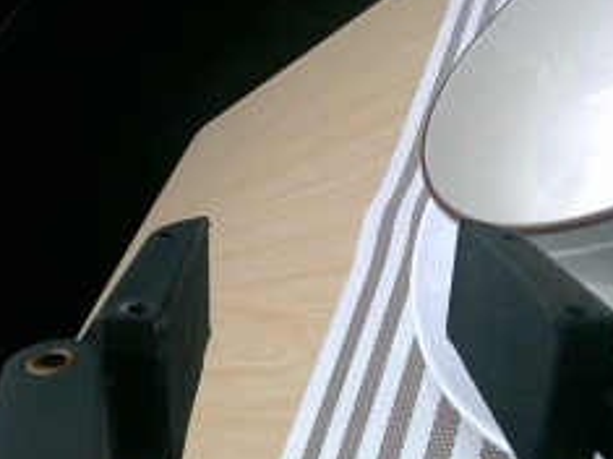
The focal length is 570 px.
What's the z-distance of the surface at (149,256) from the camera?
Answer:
Around 8.7 cm.
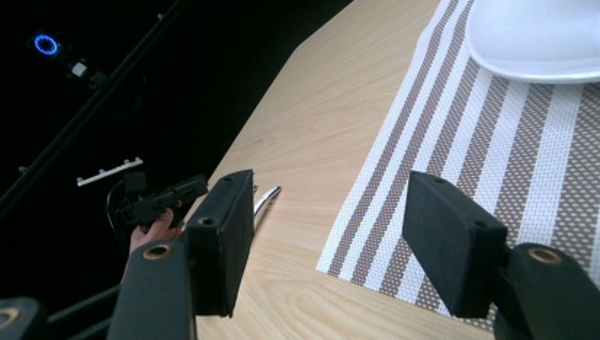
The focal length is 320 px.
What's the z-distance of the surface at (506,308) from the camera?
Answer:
Around 6.3 cm.
